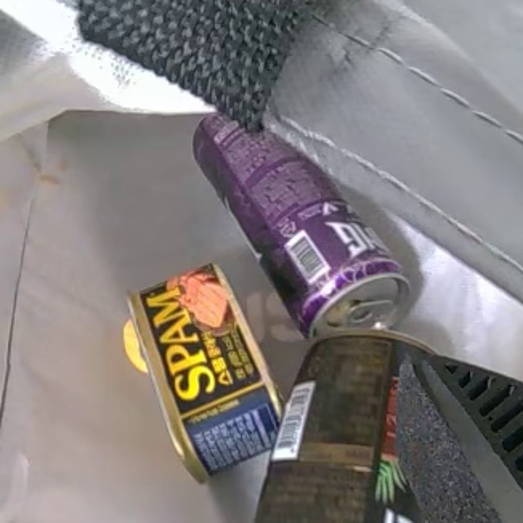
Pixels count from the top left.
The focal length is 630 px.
[request] In the real world, how wide is the black-and-yellow boxy metal SPAM tin at x=201, y=369, in mm?
[reply] Somewhere near 48 mm.
[request] Which would the camera see as farther away: the dark-labelled cylindrical bottle at x=329, y=514 or the purple cylindrical metal can at x=300, y=218?
[reply] The purple cylindrical metal can is further.
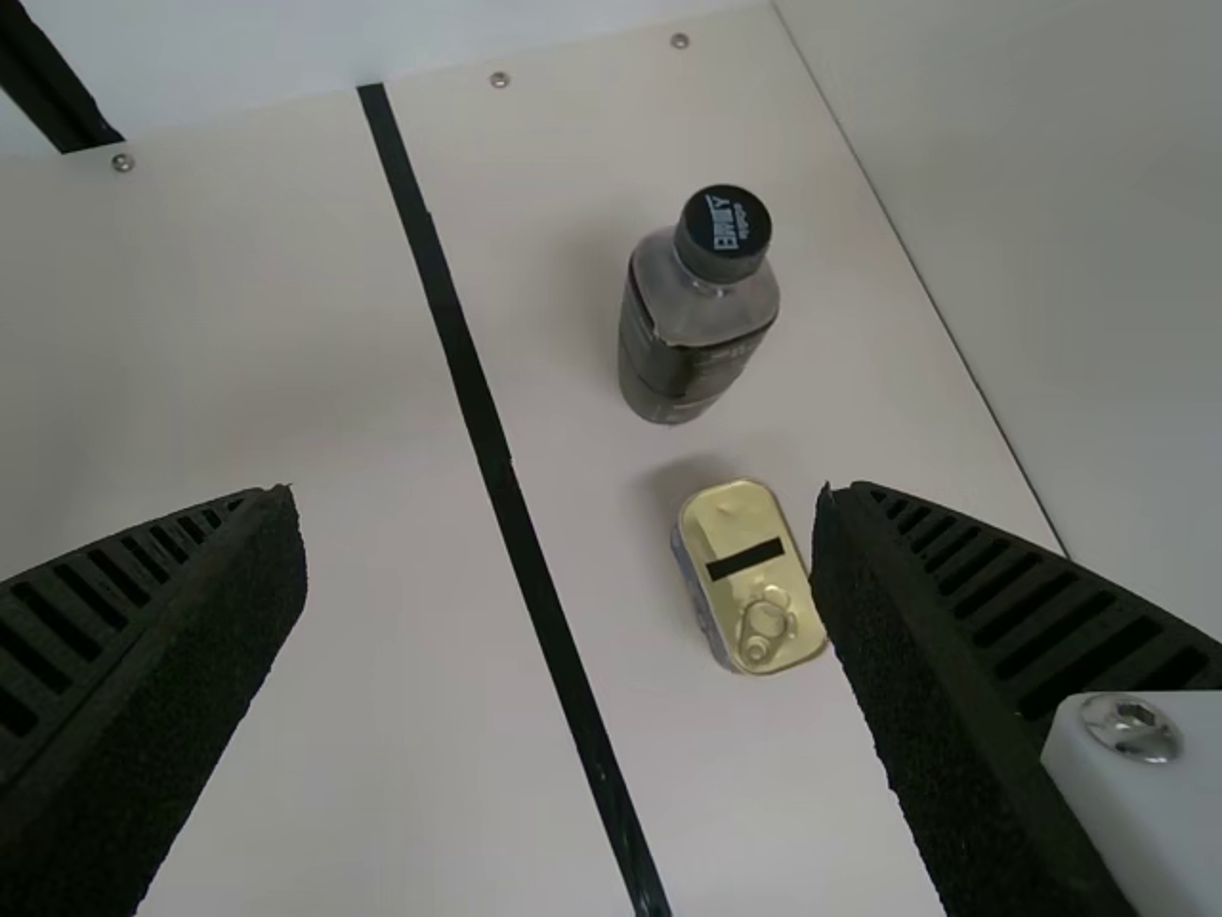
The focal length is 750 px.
[request] In the real world, how wide is the bottle at x=688, y=337, in mm?
[reply] Somewhere near 75 mm.
